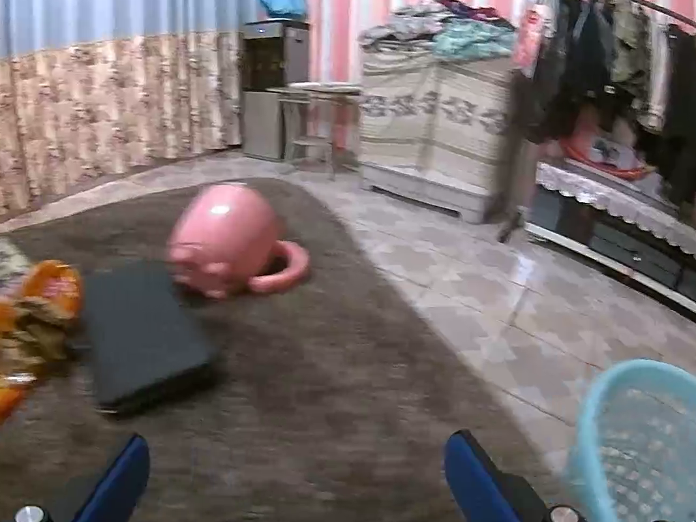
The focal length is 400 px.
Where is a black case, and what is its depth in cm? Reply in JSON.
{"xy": [150, 353], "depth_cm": 23.6}
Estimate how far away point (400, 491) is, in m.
0.173
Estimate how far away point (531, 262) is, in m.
1.510
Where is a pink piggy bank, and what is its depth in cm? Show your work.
Pixel: (226, 241)
Edges: (168, 246), (279, 234)
Apparent size = √((279 - 168)² + (246 - 234)²) = 112 px
Physical size ≈ 8.7 cm
Distance = focal length · physical size / apparent size = 400 · 8.7 / 112 = 31.1 cm
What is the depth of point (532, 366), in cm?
98.8
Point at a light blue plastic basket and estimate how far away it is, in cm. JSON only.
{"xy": [621, 464], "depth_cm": 26.7}
